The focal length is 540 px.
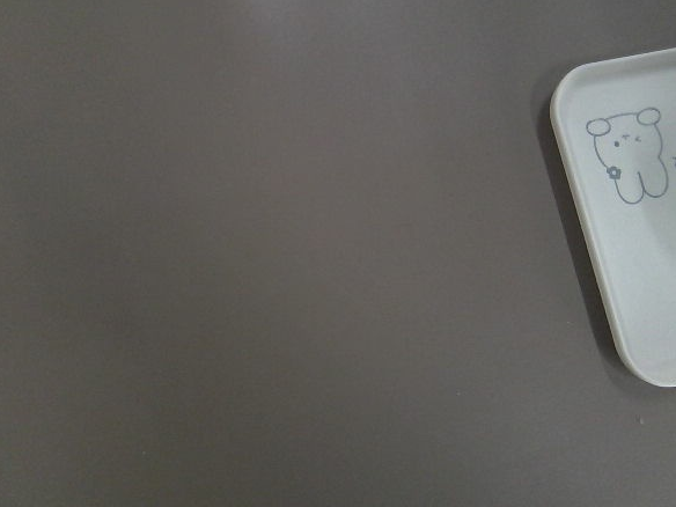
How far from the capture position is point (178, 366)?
0.311 meters

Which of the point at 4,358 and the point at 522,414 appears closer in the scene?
the point at 4,358

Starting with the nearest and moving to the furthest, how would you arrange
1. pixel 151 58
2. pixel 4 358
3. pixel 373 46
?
pixel 4 358, pixel 151 58, pixel 373 46

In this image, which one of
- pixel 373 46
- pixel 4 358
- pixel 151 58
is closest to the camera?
pixel 4 358

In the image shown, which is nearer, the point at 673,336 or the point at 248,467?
the point at 248,467

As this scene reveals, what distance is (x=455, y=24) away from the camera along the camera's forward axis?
36.4 cm

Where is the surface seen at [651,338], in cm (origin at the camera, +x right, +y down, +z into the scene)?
(20.9, 5.7, 36.3)

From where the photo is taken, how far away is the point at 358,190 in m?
0.340

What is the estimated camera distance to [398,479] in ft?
1.071

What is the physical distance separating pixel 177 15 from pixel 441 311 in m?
0.248

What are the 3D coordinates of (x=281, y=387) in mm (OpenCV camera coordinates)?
(-33, 80, 320)

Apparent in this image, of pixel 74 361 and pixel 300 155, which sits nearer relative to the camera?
pixel 74 361

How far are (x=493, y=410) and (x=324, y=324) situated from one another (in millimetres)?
120

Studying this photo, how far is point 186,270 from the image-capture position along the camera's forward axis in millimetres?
317

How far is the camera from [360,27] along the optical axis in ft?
1.155

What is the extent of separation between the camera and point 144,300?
312mm

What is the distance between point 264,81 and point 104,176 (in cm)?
11.3

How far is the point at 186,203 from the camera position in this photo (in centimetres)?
32.1

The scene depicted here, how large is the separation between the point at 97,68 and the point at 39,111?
42 millimetres

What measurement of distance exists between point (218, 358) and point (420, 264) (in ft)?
0.450

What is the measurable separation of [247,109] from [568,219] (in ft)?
0.732

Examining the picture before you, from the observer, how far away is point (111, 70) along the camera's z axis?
32.2 cm

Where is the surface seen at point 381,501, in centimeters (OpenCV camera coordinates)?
(2.6, 14.8, 32.3)
